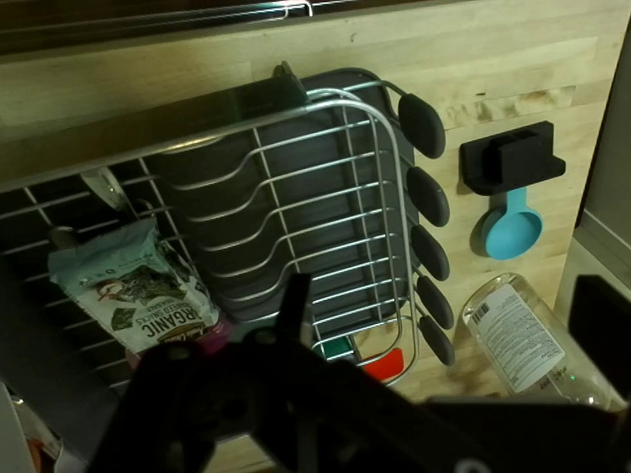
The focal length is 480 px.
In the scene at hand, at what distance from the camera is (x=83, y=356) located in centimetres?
47.8

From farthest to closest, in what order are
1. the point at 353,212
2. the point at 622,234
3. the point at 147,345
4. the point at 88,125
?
the point at 622,234 → the point at 353,212 → the point at 147,345 → the point at 88,125

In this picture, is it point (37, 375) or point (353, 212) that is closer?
point (37, 375)

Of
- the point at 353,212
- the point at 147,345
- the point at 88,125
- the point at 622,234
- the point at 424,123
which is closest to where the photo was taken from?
the point at 424,123

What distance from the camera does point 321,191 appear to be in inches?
17.63

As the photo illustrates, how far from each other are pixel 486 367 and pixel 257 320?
43.2cm

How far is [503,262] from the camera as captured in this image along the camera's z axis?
0.599 meters

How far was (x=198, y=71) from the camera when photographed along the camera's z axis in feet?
1.252

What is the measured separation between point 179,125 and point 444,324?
0.915 feet

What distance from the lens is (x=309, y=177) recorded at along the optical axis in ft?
1.408

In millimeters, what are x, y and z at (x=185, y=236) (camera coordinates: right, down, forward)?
(-106, 0, 405)

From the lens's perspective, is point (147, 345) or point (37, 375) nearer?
point (37, 375)

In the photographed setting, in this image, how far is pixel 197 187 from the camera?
0.359 m

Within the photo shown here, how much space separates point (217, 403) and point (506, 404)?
6.3 cm

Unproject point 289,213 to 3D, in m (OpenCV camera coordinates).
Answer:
(-0.024, -0.021, 0.449)

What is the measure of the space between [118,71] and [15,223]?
14.2cm

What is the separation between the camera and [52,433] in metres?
0.386

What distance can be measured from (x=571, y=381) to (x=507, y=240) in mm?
167

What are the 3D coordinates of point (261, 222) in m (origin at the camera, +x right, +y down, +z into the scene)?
(-0.045, -0.012, 0.409)

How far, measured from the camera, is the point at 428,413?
80mm

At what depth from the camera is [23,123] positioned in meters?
0.376

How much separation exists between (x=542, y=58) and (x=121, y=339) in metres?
0.461

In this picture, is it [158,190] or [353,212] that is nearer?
[158,190]
